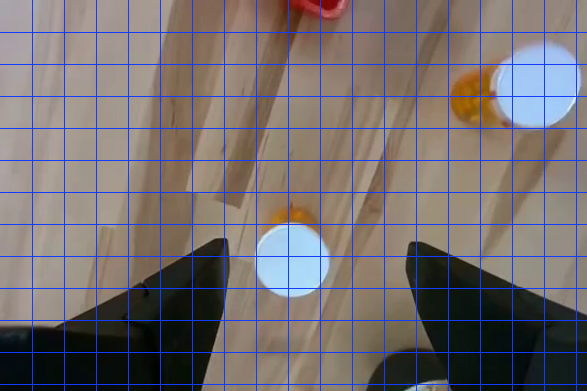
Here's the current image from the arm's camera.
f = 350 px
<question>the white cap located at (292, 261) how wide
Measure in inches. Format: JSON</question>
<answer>{"answer_in": 1.7}</answer>
